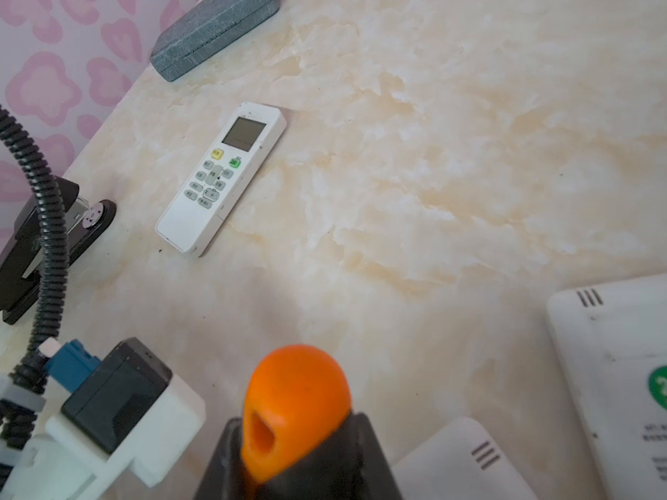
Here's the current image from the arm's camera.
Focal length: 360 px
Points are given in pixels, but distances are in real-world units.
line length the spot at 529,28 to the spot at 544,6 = 0.018m
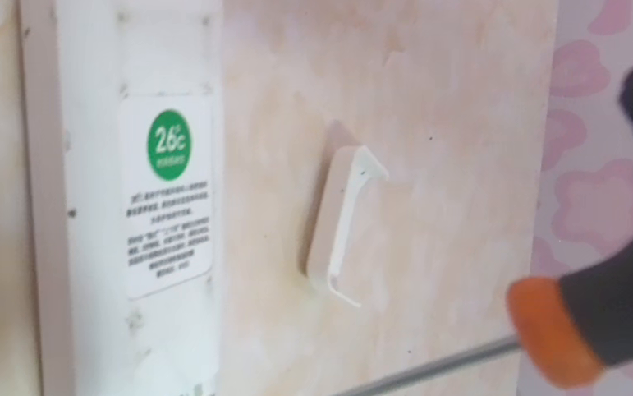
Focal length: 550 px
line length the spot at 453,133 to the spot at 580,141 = 0.350m
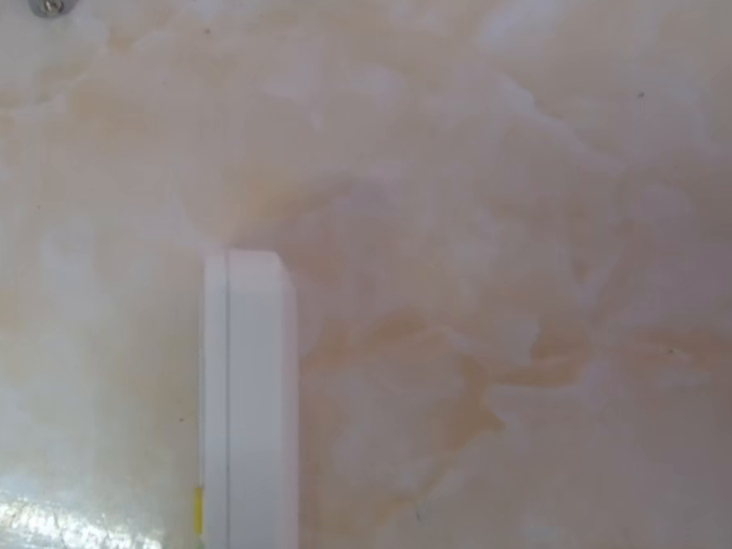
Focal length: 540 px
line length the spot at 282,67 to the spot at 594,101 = 0.077m
